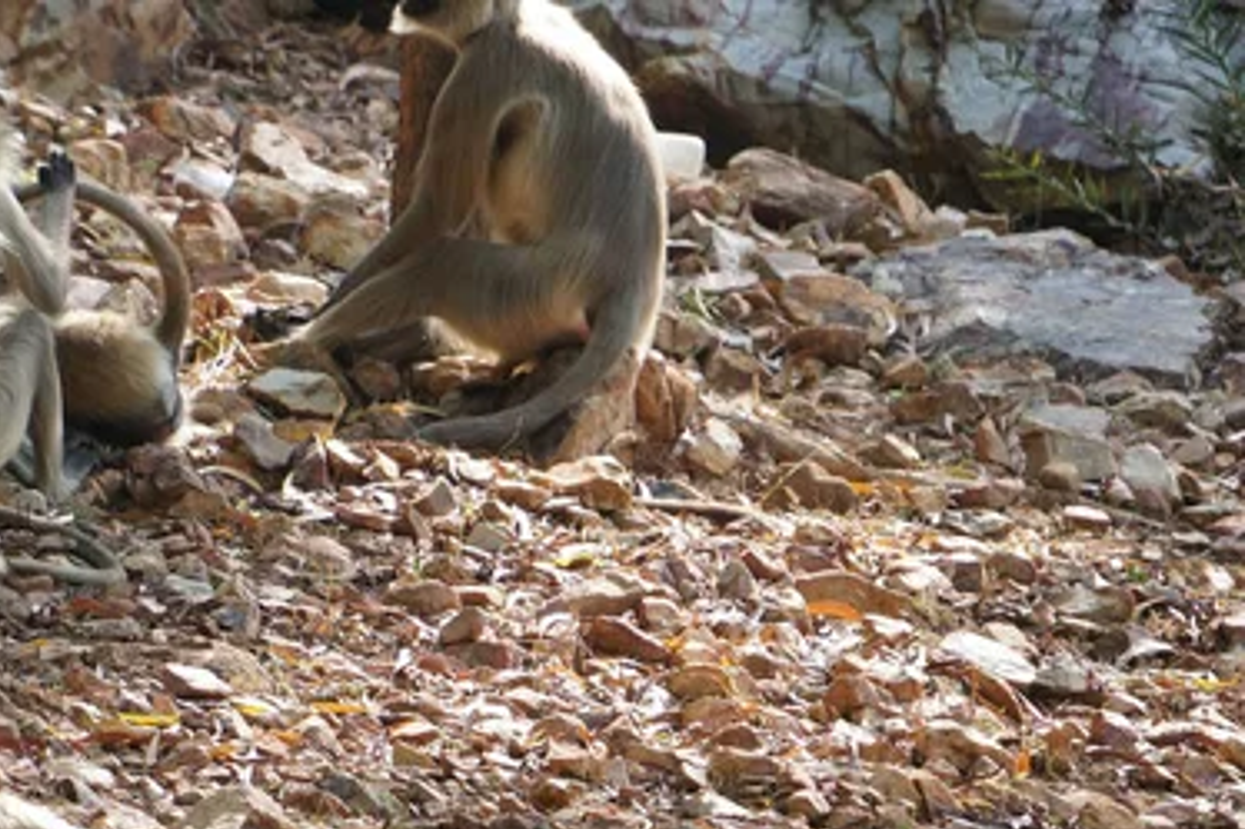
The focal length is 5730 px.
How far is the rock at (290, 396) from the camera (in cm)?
1740.6
